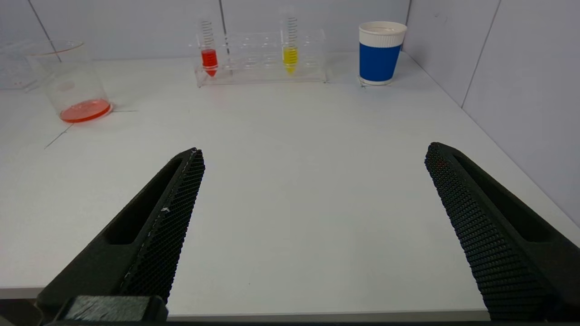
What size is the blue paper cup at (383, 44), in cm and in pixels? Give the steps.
Real size ≈ 11.0 cm
Edges: (383, 21), (383, 84)
Size in pixels = 84 − 21 = 63 px
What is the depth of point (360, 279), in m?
0.232
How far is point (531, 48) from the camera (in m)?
0.314
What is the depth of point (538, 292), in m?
0.066
